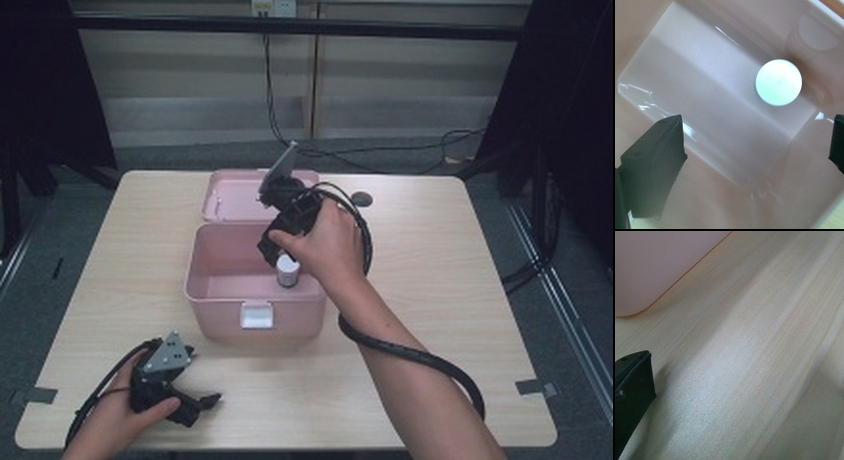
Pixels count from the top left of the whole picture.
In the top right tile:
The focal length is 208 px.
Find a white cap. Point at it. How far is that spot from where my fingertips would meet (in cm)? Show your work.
Where the fingertips would meet: at (755, 126), depth ≈ 11.2 cm
White cap: at (777, 83), depth ≈ 17.9 cm
Ahead = object depth - fingertip depth = 17.9 - 11.2 = 6.7 cm
Right of the fingertips ≈ 2.5 cm
Down from the fingertips ≈ -3.3 cm
Total distance = sqrt(ahead^2 + right^2 + down^2) = sqrt(6.7^2 + 2.5^2 + (-3.3)^2) = 7.9 cm
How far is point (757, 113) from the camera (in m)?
0.237
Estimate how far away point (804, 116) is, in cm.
23.5
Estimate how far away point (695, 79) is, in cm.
23.8
